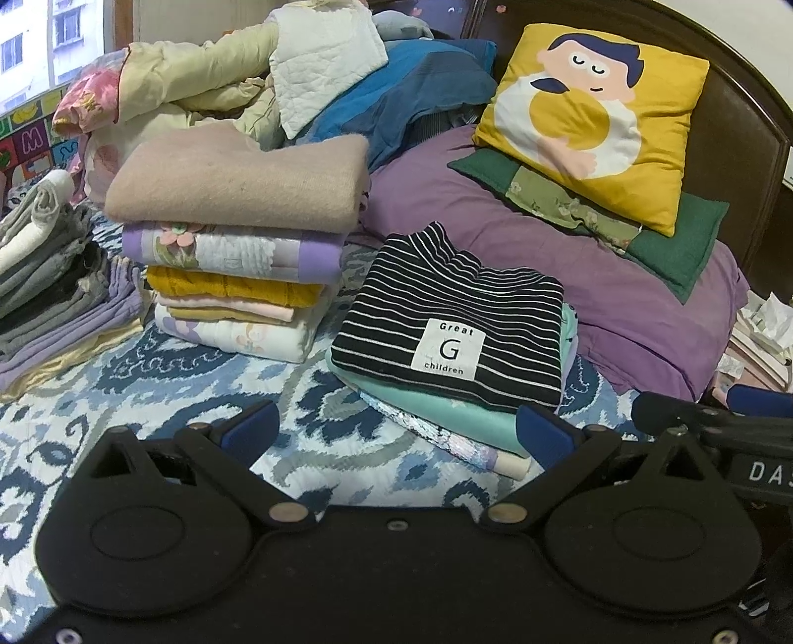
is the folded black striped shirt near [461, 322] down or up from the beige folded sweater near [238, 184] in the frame Down
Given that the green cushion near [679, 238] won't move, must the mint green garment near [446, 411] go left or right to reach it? Right
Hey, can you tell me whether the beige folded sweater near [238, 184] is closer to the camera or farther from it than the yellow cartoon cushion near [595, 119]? Closer
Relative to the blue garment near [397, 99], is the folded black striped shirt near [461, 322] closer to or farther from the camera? Closer
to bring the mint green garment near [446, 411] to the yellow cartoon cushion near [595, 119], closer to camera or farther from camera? Farther
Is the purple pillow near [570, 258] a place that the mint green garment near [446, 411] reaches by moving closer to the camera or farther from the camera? Farther
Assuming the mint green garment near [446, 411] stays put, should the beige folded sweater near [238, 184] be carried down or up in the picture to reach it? Down
